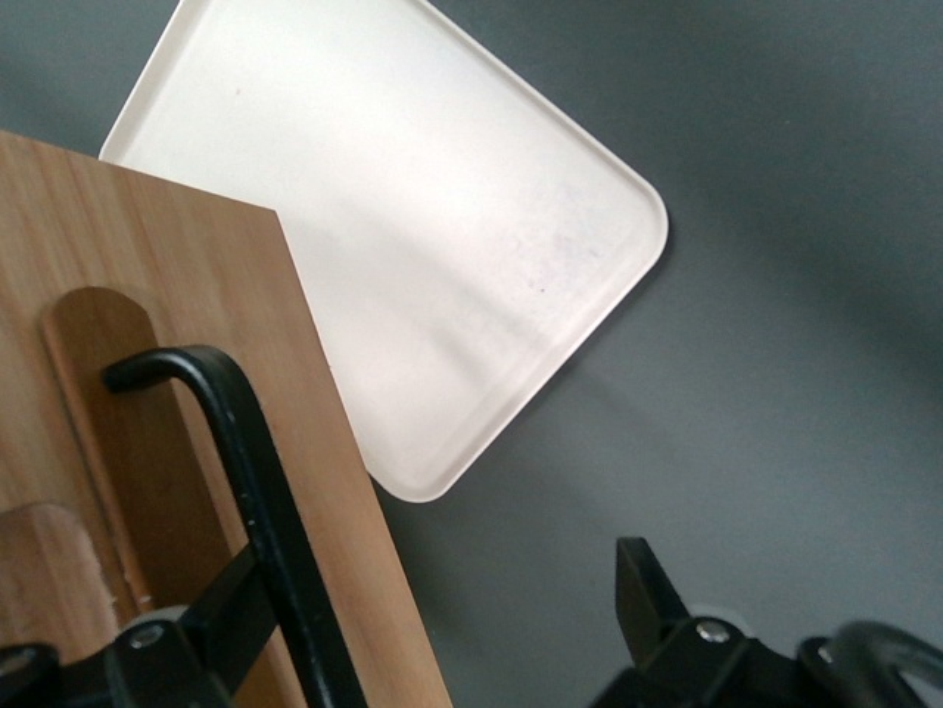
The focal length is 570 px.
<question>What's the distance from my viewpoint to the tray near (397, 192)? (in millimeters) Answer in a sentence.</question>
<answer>By my estimate, the tray near (397, 192) is 392 mm from the camera.</answer>
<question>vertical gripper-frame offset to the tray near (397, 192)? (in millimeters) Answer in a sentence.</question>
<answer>Measured in the wrist cam image, the tray near (397, 192)'s vertical distance from the end effector's aim line is 134 mm up.</answer>
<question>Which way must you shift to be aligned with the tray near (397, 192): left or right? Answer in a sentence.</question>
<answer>Measured against the claw, the tray near (397, 192) lies left.</answer>
